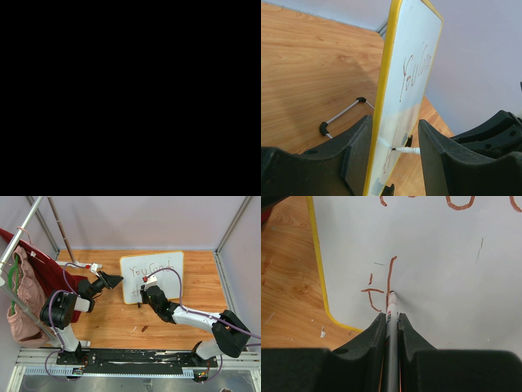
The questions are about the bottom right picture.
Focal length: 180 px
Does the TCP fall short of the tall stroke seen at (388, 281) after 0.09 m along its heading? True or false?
False.
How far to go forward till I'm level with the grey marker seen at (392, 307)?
Close to 0.9 cm.
